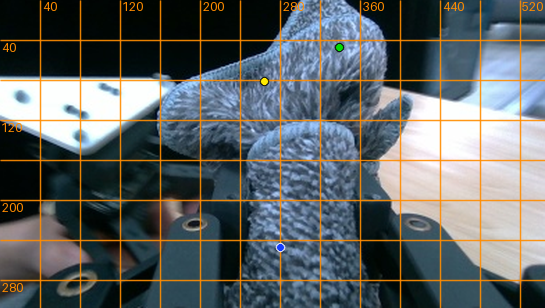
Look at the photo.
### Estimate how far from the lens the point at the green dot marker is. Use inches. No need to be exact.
3 inches

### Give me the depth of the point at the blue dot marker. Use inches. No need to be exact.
3 inches

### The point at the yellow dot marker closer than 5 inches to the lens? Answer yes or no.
Yes

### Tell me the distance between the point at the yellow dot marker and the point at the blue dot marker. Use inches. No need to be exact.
2 inches

